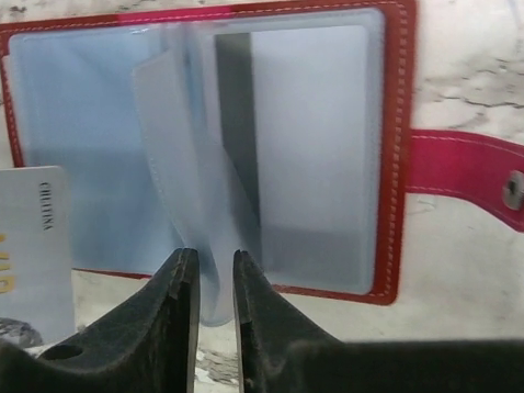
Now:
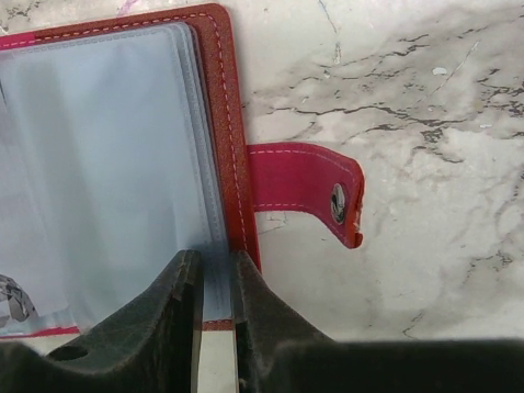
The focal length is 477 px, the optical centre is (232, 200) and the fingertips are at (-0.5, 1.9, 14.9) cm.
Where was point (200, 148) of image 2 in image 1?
[367, 127]
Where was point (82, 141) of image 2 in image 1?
[260, 108]
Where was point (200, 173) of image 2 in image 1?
[363, 150]
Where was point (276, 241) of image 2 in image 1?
[421, 223]
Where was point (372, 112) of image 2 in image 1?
out of view
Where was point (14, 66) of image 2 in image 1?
[212, 36]
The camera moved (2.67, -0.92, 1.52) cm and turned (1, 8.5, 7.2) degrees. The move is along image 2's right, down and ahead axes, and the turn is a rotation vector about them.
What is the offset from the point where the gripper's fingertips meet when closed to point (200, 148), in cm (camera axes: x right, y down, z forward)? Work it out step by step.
Same point in image 1: (367, 127)
Lens distortion: small
Without the rotation = (367, 127) rotated by (-1, -8.5, -7.2) degrees = (284, 126)
Parallax in x = 284 - 200 = 84 px
Pixels from centre = 284 - 232 = 52 px
Depth = (focal length * move right - pixels from centre * move ahead) / parallax = (477 * 2.67 - 52 * 1.52) / 84 = (1273.59 - 79.04) / 84 = 1194.55 / 84 = 14.2 cm
Right of the camera = (x - centre x) * depth / focal length = (200 - 232) * 14.2 / 477 = -1.0 cm
Down from the camera = (y - centre y) * depth / focal length = (148 - 200) * 14.2 / 477 = -1.5 cm
From the fingertips = (right, down, depth) - fingertips = (-1.0, -1.5, 14.2) - (-0.5, 1.9, 14.9) = (-0.5, -3.4, -0.7) cm
Is that point where the fingertips would close? no
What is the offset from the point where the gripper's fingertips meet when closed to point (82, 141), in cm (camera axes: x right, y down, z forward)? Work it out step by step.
Same point in image 1: (260, 108)
Lens distortion: small
Without the rotation = (260, 108) rotated by (-1, -8.5, -7.2) degrees = (178, 118)
Parallax in x = 178 - 82 = 96 px
Pixels from centre = 178 - 232 = -54 px
Depth = (focal length * move right - pixels from centre * move ahead) / parallax = (477 * 2.67 - (-54) * 1.52) / 96 = (1273.59 - (-82.08)) / 96 = 1355.67 / 96 = 14.1 cm
Right of the camera = (x - centre x) * depth / focal length = (82 - 232) * 14.1 / 477 = -4.4 cm
Down from the camera = (y - centre y) * depth / focal length = (141 - 200) * 14.1 / 477 = -1.7 cm
From the fingertips = (right, down, depth) - fingertips = (-4.4, -1.7, 14.1) - (-0.5, 1.9, 14.9) = (-3.9, -3.6, -0.8) cm
Is that point where the fingertips would close? no
